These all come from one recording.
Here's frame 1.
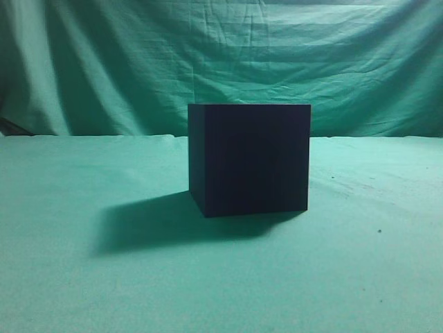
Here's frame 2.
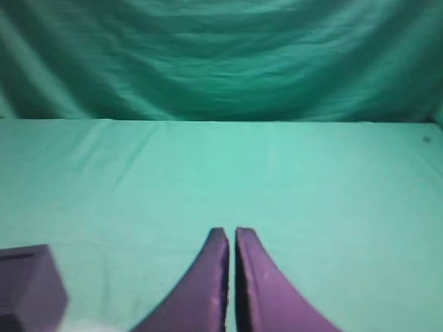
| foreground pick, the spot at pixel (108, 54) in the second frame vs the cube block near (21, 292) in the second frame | the cube block near (21, 292) in the second frame |
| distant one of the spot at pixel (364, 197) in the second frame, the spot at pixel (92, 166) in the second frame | the spot at pixel (92, 166) in the second frame |
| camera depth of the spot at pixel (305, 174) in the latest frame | 57 centimetres |
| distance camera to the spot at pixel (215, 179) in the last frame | 58 centimetres |
